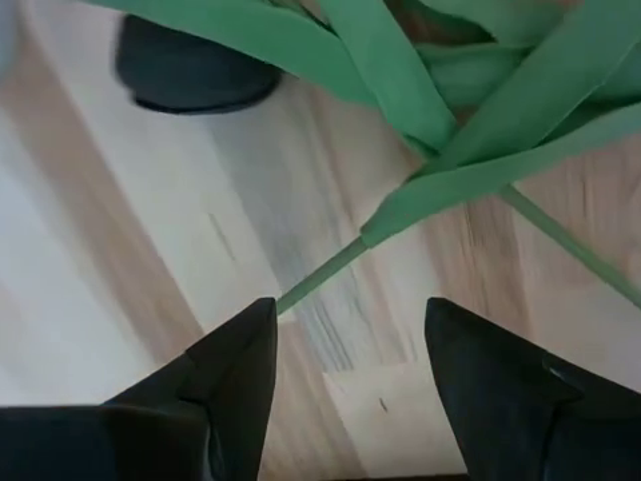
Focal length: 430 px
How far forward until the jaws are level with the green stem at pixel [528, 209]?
Approximately 3.8cm.
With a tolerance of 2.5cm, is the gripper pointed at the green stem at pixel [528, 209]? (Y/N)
N
